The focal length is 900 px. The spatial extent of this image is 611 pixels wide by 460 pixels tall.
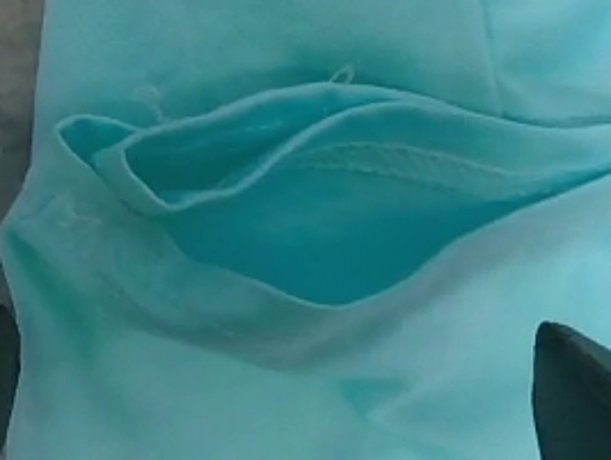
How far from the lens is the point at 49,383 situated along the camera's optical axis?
179 millimetres

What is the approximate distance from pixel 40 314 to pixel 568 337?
99mm

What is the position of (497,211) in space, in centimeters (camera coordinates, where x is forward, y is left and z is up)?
(20.9, -4.5, 0.4)

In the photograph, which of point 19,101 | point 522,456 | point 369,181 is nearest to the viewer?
point 19,101

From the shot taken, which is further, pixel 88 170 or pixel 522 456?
pixel 522 456

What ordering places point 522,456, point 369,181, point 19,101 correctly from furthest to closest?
1. point 522,456
2. point 369,181
3. point 19,101

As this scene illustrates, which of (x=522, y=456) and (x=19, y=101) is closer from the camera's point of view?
(x=19, y=101)

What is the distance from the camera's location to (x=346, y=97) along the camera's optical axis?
187mm

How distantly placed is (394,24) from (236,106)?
39 mm

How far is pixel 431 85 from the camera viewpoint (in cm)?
19.6

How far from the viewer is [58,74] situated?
6.64 inches

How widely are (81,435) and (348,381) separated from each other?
0.062 m

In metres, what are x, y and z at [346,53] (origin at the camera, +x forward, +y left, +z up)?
(0.188, -0.009, 0.037)

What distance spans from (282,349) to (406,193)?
0.044 m

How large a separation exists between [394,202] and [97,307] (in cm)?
6.8

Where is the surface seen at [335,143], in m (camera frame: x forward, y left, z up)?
(0.188, -0.006, 0.018)

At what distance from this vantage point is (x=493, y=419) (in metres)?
0.226

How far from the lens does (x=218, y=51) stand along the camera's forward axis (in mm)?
179

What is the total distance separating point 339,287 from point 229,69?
0.173 feet

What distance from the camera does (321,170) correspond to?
190 mm

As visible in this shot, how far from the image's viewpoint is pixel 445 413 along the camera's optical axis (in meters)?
0.220

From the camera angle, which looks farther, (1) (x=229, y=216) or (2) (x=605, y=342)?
(2) (x=605, y=342)

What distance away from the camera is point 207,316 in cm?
18.7
